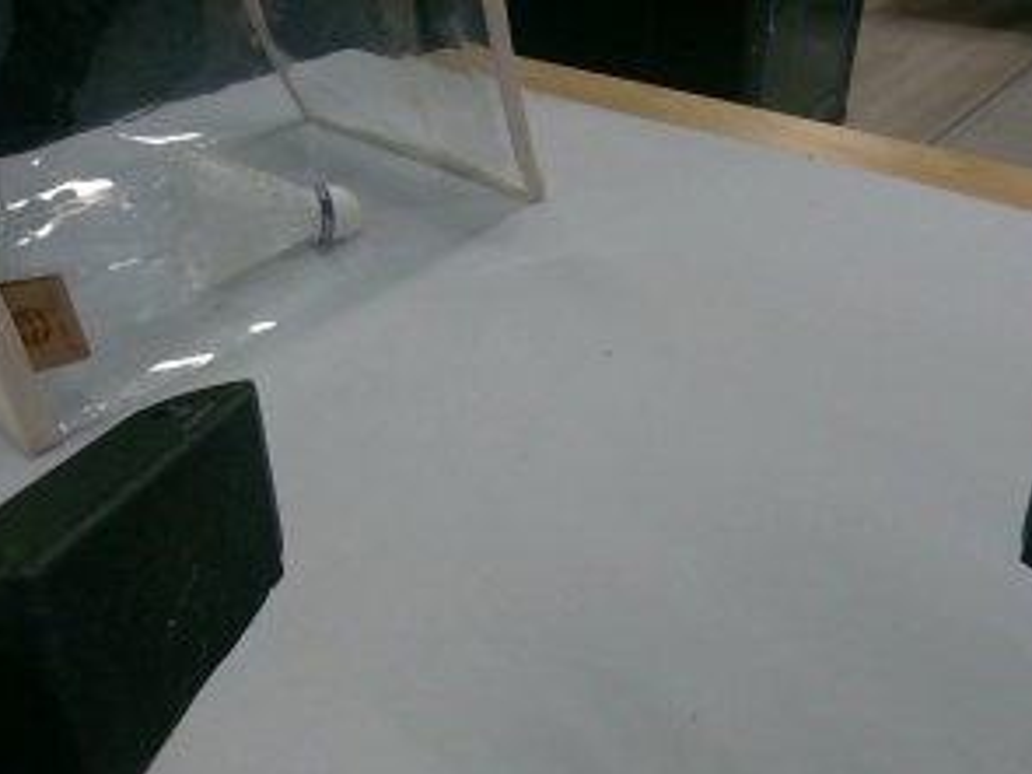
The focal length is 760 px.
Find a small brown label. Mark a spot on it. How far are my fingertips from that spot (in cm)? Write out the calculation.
Where the fingertips would meet: pixel (657, 464), depth: about 11.2 cm
Small brown label: pixel (40, 302), depth: about 24.4 cm
Ahead = object depth - fingertip depth = 24.4 - 11.2 = 13.2 cm
Right of the fingertips: about -18.9 cm
Down from the fingertips: about -4.4 cm
Straight-line distance = sqrt(ahead^2 + right^2 + down^2) = sqrt(13.2^2 + (-18.9)^2 + (-4.4)^2) = 23.5 cm
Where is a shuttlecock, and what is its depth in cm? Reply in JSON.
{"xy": [257, 218], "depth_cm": 36.8}
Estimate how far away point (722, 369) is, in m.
0.281
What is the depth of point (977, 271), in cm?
32.3
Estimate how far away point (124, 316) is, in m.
0.324
